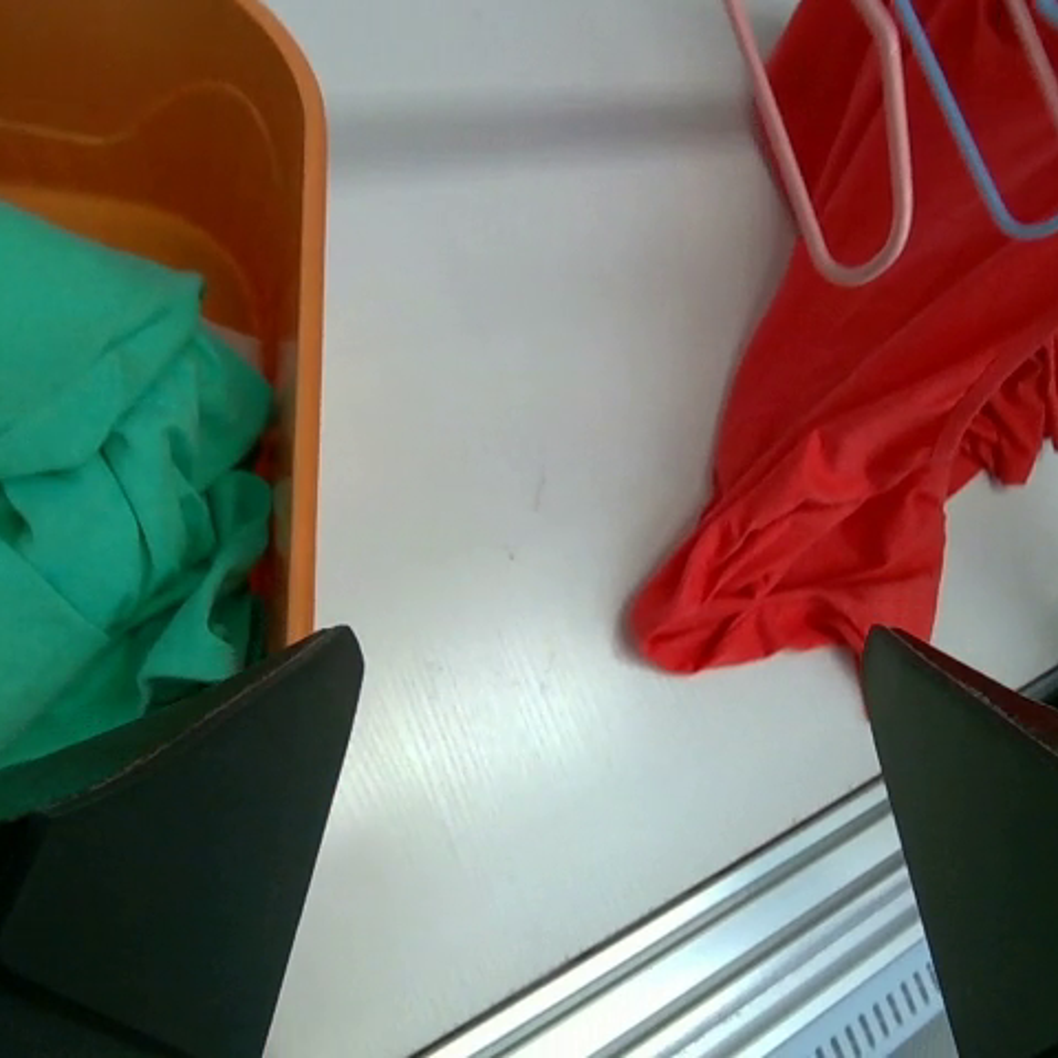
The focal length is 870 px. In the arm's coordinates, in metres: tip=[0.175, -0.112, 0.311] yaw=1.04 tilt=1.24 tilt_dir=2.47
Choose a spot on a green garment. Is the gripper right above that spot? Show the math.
Green garment: at (87, 519)
Where the gripper would land: (380, 769)
Offset right in the image ≈ -0.113 m
Offset up in the image ≈ 0.061 m
Image right, in the arm's axes = (cos(yaw), sin(yaw)) = (cos(1.04), sin(1.04)) = (0.506, 0.862)
Image up, in the arm's axes = (-sin(yaw), cos(yaw)) = (-0.862, 0.506)
Move = offset right × image right + offset up × image up = -0.113 × (0.506, 0.862) + 0.061 × (-0.862, 0.506) = (-0.110, -0.067) m
Target = tip + move = (0.175, -0.112) + (-0.110, -0.067) = (0.065, -0.179) m
Distance to move = √((-0.110)² + (-0.067)²) = 0.129 m
Lined up (within 0.02 m)? 0.129 ≥ 0.02, so no
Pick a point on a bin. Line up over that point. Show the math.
Bin: at (155, 126)
Where the gripper would land: (380, 769)
Offset right in the image ≈ -0.133 m
Offset up in the image ≈ 0.265 m
Image right, in the arm's axes = (cos(yaw), sin(yaw)) = (cos(1.04), sin(1.04)) = (0.506, 0.862)
Image up, in the arm's axes = (-sin(yaw), cos(yaw)) = (-0.862, 0.506)
Move = offset right × image right + offset up × image up = -0.133 × (0.506, 0.862) + 0.265 × (-0.862, 0.506) = (-0.296, 0.019) m
Target = tip + move = (0.175, -0.112) + (-0.296, 0.019) = (-0.121, -0.093) m
Distance to move = √((-0.296)² + 0.019²) = 0.297 m
Lined up to begin with (within 0.02 m)? 0.297 ≥ 0.02, so no
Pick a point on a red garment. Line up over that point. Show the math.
Red garment: at (904, 384)
Where the gripper would land: (380, 769)
Offset right in the image ≈ 0.243 m
Offset up in the image ≈ 0.198 m
Image right, in the arm's axes = (cos(yaw), sin(yaw)) = (cos(1.04), sin(1.04)) = (0.506, 0.862)
Image up, in the arm's axes = (-sin(yaw), cos(yaw)) = (-0.862, 0.506)
Move = offset right × image right + offset up × image up = 0.243 × (0.506, 0.862) + 0.198 × (-0.862, 0.506) = (-0.048, 0.310) m
Target = tip + move = (0.175, -0.112) + (-0.048, 0.310) = (0.127, 0.198) m
Distance to move = √((-0.048)² + 0.310²) = 0.314 m
Lined up to begin with (within 0.02 m)? 0.314 ≥ 0.02, so no
